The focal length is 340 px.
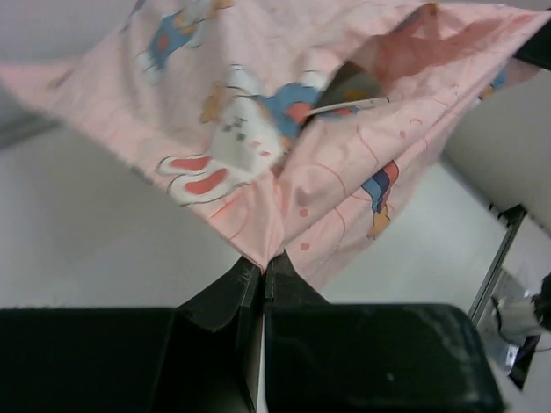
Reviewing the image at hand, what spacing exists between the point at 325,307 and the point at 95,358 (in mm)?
22

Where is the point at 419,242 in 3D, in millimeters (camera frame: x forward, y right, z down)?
(652, 277, 68)

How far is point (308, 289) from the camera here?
9.2 cm

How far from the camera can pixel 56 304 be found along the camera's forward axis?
0.42 meters

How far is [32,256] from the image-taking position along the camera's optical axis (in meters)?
0.43

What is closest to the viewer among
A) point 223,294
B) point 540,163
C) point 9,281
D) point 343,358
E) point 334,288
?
point 343,358

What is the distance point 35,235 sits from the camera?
441 millimetres

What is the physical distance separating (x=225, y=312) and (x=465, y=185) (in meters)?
0.83

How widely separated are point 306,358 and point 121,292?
47.3cm

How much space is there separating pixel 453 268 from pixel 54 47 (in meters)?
0.76

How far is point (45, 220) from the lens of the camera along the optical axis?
452 mm

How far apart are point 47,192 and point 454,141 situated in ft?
2.79

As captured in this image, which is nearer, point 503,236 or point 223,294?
point 223,294

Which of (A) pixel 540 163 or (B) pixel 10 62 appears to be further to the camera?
(A) pixel 540 163

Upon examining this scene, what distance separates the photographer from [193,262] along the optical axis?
1.618 feet

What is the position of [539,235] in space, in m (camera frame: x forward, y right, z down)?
(0.776, 0.610, 0.066)

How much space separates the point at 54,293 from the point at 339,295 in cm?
39.7

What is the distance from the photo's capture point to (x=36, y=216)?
451 millimetres

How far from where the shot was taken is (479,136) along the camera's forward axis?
31.05 inches

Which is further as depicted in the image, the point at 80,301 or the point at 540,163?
the point at 540,163

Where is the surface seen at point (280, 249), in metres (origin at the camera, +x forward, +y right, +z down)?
(0.129, 0.002, 0.016)

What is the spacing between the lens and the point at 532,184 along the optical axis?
765 mm

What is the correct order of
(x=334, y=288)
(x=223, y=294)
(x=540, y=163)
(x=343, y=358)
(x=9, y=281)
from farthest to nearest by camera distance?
(x=540, y=163)
(x=334, y=288)
(x=9, y=281)
(x=223, y=294)
(x=343, y=358)
